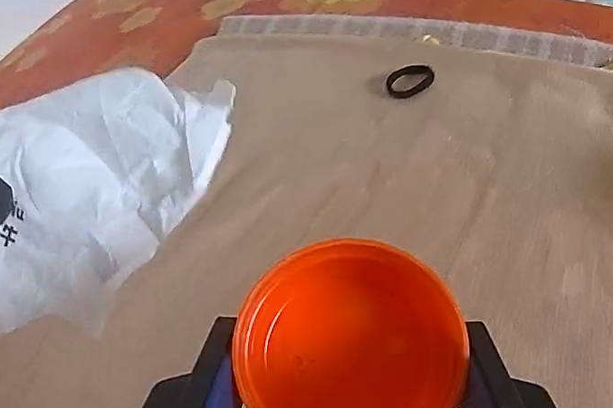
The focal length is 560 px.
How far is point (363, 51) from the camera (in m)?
0.49
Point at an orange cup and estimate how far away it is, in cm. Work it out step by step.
Position in the image: (349, 342)
Endpoints: (232, 354), (467, 354)
Apparent size = 467 - 232 = 235 px
Physical size ~ 4.6 cm
Distance from the camera = focal length * physical size / apparent size = 560 * 4.6 / 235 = 11.0 cm
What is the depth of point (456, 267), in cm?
31.5
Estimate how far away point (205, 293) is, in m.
0.34
